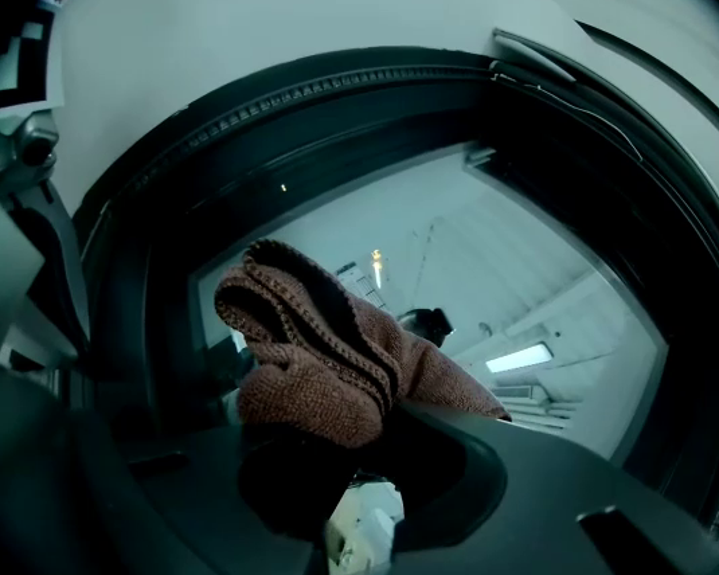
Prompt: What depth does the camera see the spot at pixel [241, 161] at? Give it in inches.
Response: 9.8 inches

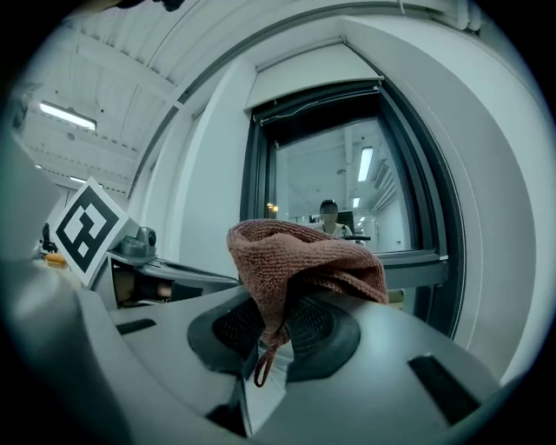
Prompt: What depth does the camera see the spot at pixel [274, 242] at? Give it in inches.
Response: 2.8 inches

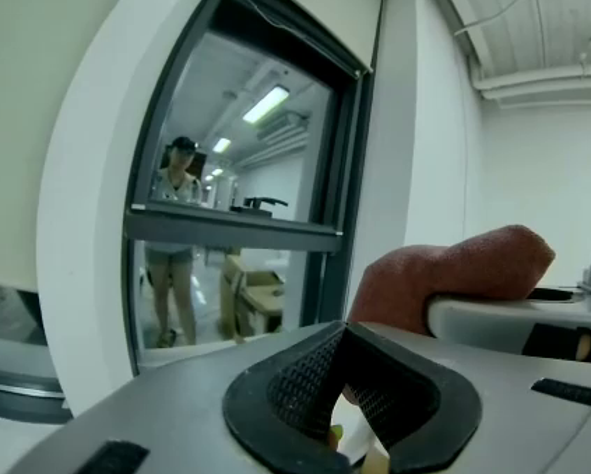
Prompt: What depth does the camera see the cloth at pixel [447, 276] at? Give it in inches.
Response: 3.9 inches

